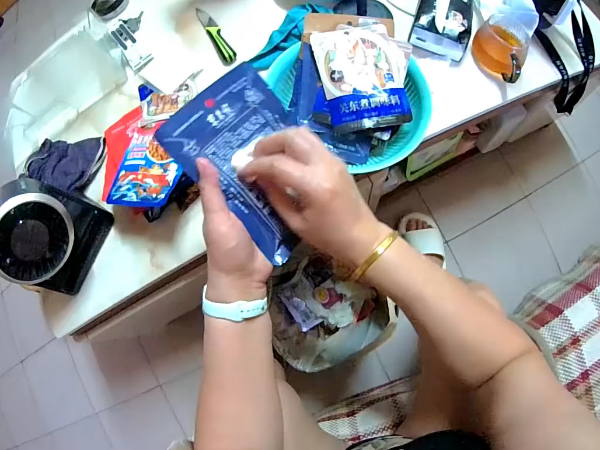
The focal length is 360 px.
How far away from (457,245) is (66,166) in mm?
914

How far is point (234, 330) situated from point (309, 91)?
1.077 ft

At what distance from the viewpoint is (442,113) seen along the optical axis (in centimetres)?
54.8

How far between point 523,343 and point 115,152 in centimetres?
62.8

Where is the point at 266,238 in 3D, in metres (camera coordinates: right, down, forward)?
(-0.033, 0.013, 0.354)

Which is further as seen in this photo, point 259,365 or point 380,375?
point 380,375

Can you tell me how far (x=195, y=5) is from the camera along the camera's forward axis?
634 mm

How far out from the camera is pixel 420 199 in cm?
91.4

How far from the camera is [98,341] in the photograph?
960mm

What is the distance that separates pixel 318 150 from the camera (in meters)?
0.31

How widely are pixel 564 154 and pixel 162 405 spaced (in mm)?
1484

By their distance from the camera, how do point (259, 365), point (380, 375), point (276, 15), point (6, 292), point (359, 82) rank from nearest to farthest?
1. point (259, 365)
2. point (359, 82)
3. point (276, 15)
4. point (380, 375)
5. point (6, 292)

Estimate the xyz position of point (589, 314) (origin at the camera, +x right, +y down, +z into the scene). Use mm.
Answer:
(536, 136, 482)

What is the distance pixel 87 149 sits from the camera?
0.57m

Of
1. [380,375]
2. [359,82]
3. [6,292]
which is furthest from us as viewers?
[6,292]

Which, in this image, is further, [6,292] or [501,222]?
[6,292]

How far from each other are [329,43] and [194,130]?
0.840 ft

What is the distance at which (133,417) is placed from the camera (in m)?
0.90

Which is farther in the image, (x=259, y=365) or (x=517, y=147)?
(x=517, y=147)

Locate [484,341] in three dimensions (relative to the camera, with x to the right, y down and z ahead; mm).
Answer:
(179, 104, 297)

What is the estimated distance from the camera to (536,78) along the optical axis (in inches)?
20.34

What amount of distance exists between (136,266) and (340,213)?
377 millimetres

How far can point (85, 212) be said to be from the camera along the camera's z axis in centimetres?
51.4
